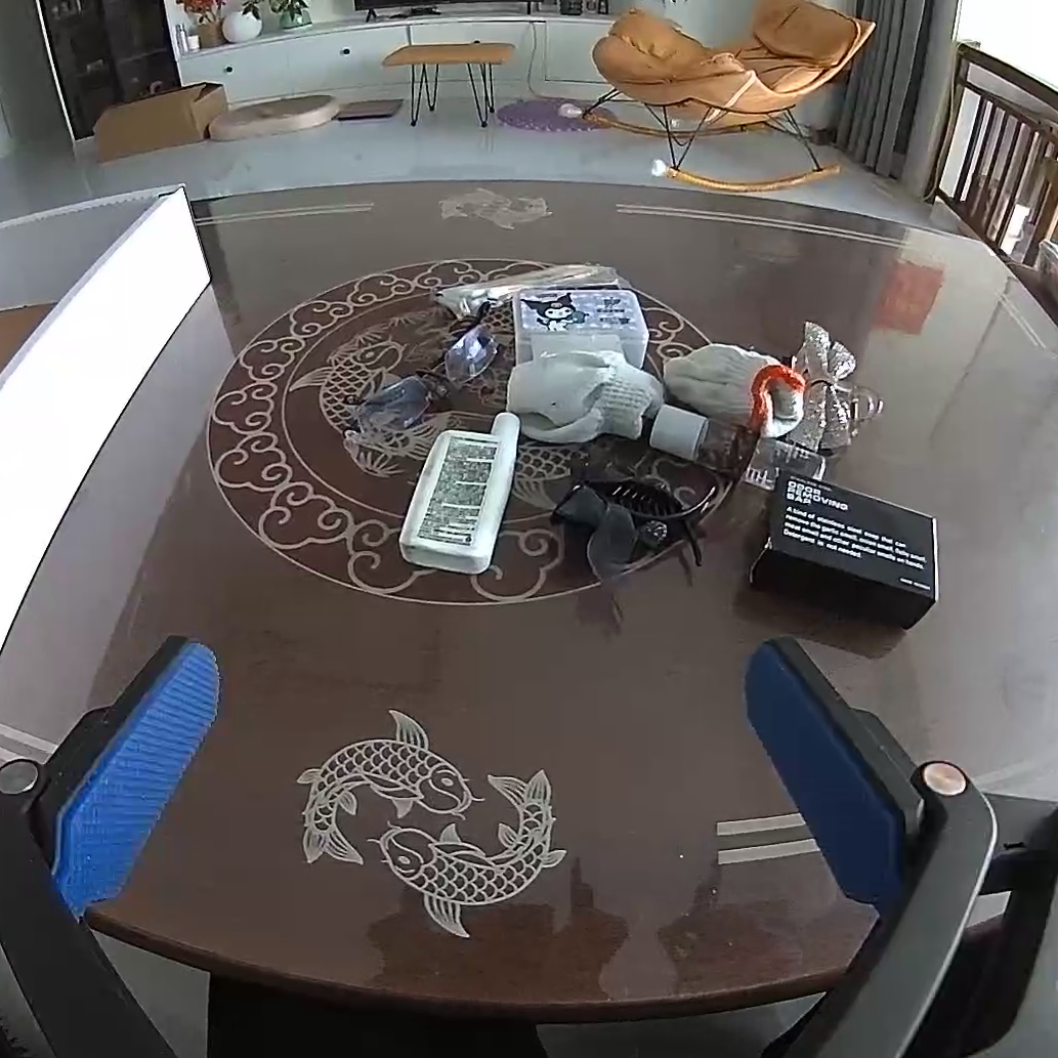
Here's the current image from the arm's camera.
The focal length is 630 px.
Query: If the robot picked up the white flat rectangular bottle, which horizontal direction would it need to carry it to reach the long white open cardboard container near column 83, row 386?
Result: left
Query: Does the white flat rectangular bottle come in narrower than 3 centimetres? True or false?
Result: False
